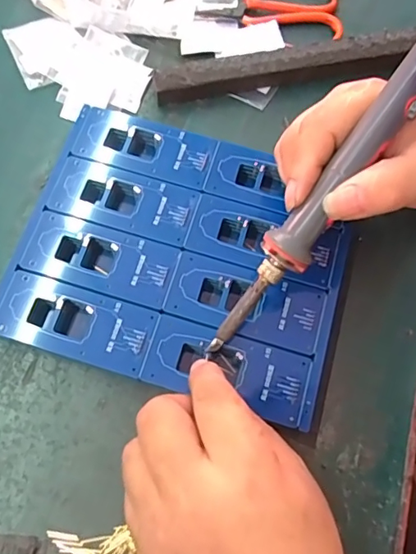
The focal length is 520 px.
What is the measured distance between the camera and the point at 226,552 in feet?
0.696

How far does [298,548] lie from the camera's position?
215 mm

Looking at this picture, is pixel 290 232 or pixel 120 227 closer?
pixel 290 232

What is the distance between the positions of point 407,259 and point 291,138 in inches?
5.00

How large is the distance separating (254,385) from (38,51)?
0.288m

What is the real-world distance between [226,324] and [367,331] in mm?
94

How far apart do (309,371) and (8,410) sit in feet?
0.570

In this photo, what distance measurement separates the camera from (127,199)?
0.325 meters

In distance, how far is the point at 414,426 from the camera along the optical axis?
0.308 meters

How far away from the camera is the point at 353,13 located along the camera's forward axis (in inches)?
15.97

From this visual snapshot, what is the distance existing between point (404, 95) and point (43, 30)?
0.921 feet

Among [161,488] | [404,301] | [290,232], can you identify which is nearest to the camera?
[161,488]

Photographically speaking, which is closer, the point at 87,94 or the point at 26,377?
the point at 26,377

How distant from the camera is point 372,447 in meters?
0.301

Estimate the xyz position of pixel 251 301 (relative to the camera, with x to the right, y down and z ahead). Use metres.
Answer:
(0.024, 0.013, 0.282)

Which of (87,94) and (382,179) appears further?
(87,94)

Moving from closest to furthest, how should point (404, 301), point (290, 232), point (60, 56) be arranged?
1. point (290, 232)
2. point (404, 301)
3. point (60, 56)

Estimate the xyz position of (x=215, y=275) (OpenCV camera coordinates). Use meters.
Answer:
(0.004, -0.001, 0.312)

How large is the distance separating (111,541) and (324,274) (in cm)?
19.0

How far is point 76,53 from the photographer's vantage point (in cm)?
36.9

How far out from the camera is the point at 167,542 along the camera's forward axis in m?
0.221

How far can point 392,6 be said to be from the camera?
41.1 centimetres

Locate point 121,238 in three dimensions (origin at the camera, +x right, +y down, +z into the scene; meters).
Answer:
(-0.053, -0.025, 0.317)
